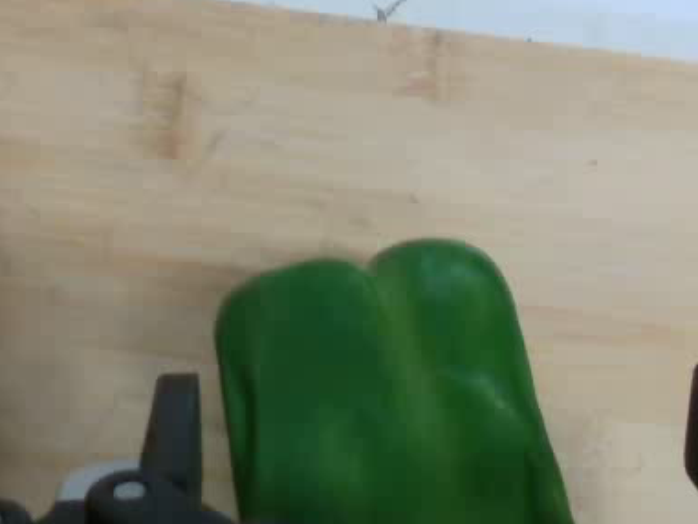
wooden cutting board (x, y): <226, 185>
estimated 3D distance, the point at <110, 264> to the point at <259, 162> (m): 0.045
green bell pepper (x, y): <398, 405>
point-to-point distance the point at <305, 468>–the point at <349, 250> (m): 0.079
